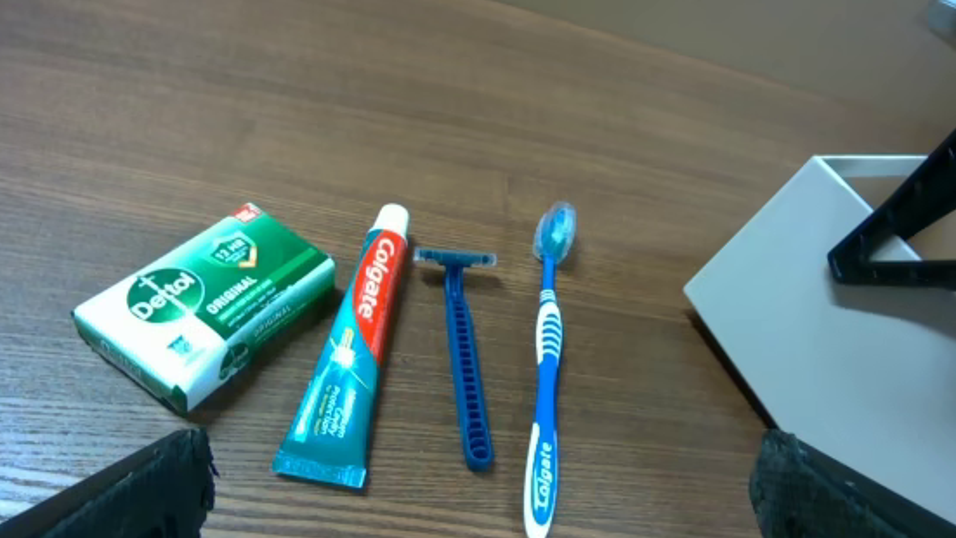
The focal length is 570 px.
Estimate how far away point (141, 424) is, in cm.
21.2
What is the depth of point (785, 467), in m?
0.085
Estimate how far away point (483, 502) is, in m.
0.229
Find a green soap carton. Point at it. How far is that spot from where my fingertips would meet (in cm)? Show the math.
Where the fingertips would meet: pixel (479, 457), depth ≈ 9.5 cm
Green soap carton: pixel (177, 325), depth ≈ 21.3 cm
Forward = object depth − fingertip depth = 21.3 − 9.5 = 11.8 cm
Right of the fingertips ≈ -11.6 cm
Down from the fingertips ≈ -0.8 cm
Straight-line distance = √(forward² + right² + down²) = √(11.8² + (-11.6)² + (-0.8)²) = 16.6 cm
